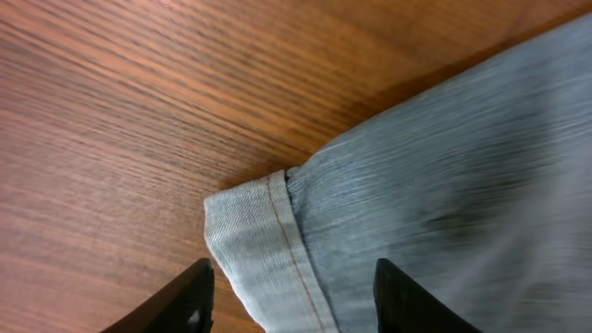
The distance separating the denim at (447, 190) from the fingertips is 6.6 cm.
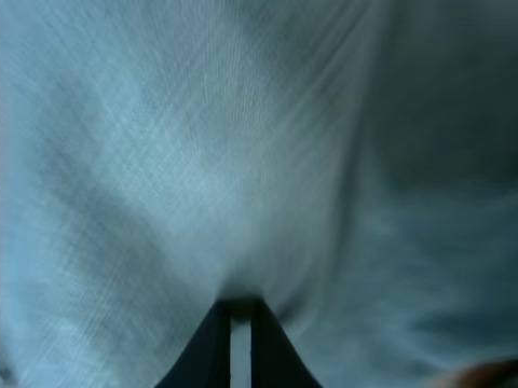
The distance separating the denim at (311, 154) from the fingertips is 4.9 cm.
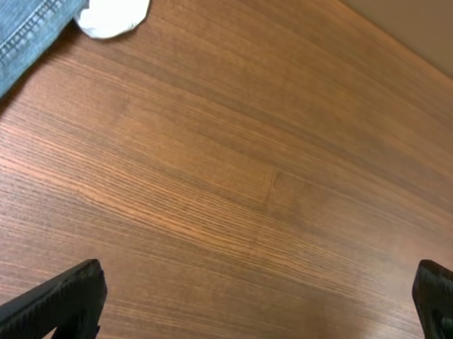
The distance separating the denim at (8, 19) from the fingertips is 29.1 cm.
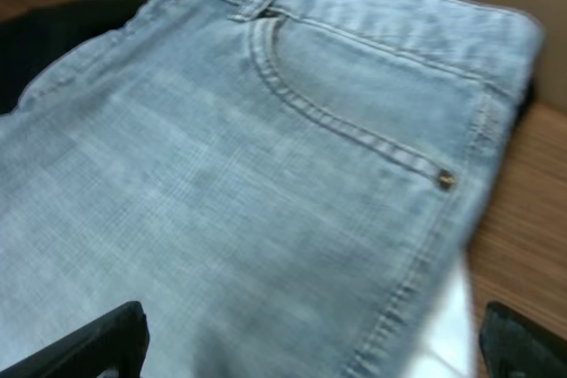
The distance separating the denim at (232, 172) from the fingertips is 7.3 cm.
